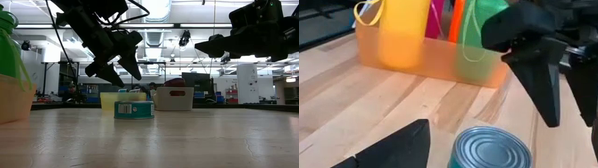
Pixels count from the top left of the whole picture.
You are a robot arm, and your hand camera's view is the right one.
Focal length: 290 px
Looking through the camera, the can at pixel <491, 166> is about 28.0 cm away.
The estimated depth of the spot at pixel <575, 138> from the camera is 40.1 cm.
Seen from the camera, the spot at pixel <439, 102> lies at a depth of 42.6 cm.
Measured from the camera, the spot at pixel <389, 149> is 8.1 cm away.
